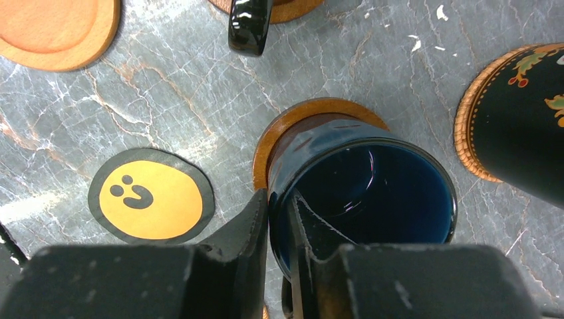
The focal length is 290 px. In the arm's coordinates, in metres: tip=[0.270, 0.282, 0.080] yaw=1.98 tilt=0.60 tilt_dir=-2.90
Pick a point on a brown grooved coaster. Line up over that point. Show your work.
Brown grooved coaster: at (324, 106)
Spot straight below the gripper: (272, 170)
Gap right in the image ≈ 0.037 m
Gap up in the image ≈ 0.038 m
Image right, in the arm's axes = (cos(yaw), sin(yaw)) = (cos(1.98), sin(1.98)) = (-0.398, 0.917)
Image up, in the arm's axes = (-sin(yaw), cos(yaw)) = (-0.917, -0.398)
Move = gap right × image right + gap up × image up = 0.037 × (-0.398, 0.917) + 0.038 × (-0.917, -0.398) = (-0.050, 0.019) m
New position = tip + move = (0.270, 0.282) + (-0.050, 0.019) = (0.220, 0.301) m
Length of the move = √((-0.050)² + 0.019²) = 0.053 m
Lined up before the move (within 0.02 m)? 0.053 ≥ 0.02, so no
